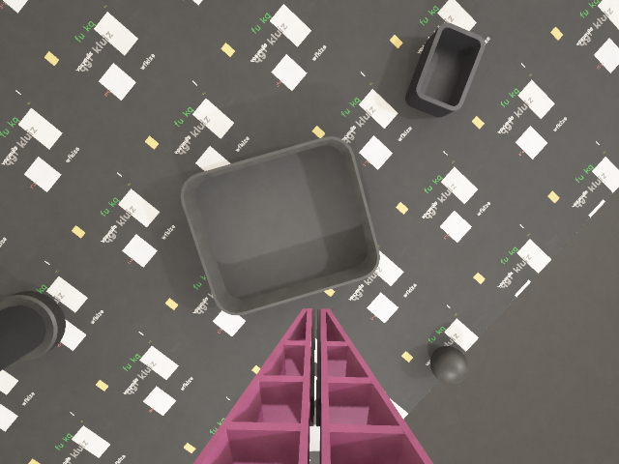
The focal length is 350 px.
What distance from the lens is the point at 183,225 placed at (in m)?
0.47

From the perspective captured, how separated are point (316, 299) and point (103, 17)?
17.90 inches

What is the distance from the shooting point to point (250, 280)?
1.573 feet

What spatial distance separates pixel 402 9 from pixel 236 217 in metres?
0.35

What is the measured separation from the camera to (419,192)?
1.578ft

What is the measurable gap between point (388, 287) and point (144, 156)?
0.38 m

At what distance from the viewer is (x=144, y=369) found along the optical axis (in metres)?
0.49

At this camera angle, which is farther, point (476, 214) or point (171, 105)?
point (476, 214)

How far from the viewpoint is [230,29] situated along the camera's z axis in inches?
17.38

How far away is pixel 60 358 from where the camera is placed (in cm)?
48.1

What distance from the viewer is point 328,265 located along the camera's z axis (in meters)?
0.48

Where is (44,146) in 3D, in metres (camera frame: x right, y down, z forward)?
(-0.343, -0.110, 0.446)

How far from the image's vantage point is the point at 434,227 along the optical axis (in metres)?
0.49

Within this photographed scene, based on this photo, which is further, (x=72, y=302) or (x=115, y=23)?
(x=72, y=302)

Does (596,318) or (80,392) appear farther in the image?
(596,318)

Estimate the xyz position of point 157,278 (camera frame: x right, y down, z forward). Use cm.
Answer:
(-20.9, 6.4, 47.5)

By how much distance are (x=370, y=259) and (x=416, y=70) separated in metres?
0.26
